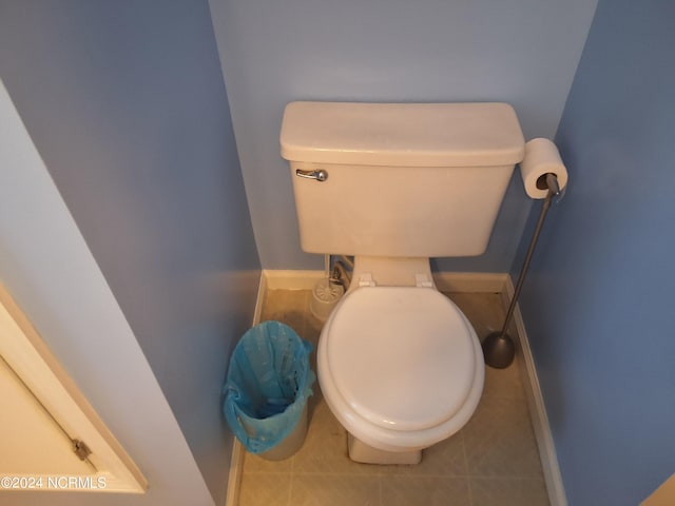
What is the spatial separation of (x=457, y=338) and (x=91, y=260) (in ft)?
2.65

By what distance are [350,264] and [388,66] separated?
0.58 metres

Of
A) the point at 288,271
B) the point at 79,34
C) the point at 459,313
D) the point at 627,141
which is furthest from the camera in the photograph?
the point at 288,271

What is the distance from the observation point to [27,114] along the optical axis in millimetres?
473

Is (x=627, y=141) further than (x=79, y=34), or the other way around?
(x=627, y=141)

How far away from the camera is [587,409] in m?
1.10

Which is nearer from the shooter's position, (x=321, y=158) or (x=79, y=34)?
(x=79, y=34)

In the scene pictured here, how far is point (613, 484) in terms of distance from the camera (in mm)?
983

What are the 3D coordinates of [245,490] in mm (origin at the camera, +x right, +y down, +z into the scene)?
(-252, 648, 1320)

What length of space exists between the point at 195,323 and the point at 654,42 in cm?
102

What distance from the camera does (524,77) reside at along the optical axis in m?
1.15

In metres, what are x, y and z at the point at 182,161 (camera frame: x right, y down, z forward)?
(-0.30, -0.17, 0.93)

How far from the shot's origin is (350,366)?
1073 millimetres

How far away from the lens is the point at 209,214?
3.58 feet

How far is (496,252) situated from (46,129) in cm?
136

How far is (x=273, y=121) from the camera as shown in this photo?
1251mm

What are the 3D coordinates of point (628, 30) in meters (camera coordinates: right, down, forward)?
(0.56, -0.43, 0.94)

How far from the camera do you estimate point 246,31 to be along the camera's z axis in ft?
3.55

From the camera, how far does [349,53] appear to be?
43.6 inches

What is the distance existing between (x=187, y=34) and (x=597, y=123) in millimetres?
874

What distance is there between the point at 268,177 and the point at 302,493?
0.88 metres

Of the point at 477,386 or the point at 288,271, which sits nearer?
the point at 477,386

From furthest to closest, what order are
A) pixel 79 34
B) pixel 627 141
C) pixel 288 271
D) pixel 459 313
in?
pixel 288 271, pixel 459 313, pixel 627 141, pixel 79 34
